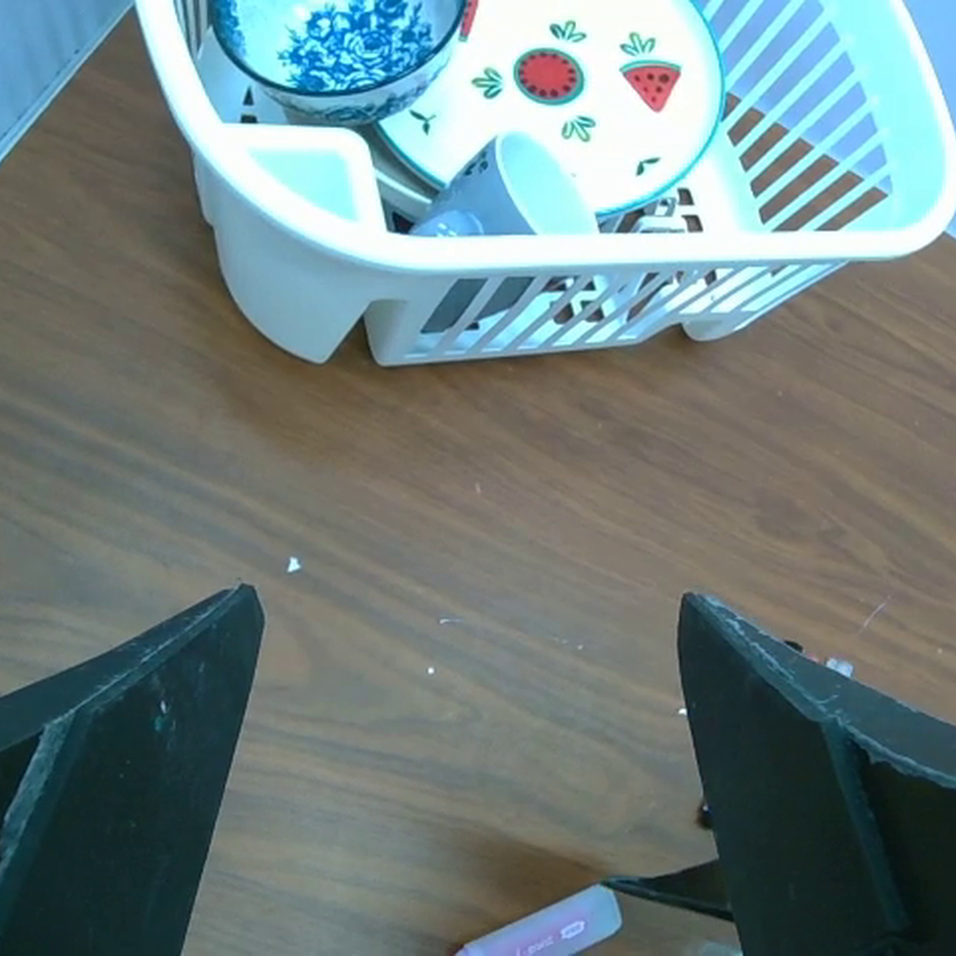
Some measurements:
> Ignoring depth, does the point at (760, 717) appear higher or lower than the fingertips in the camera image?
lower
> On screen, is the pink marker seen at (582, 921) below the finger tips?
yes
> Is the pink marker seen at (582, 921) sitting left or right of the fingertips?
right
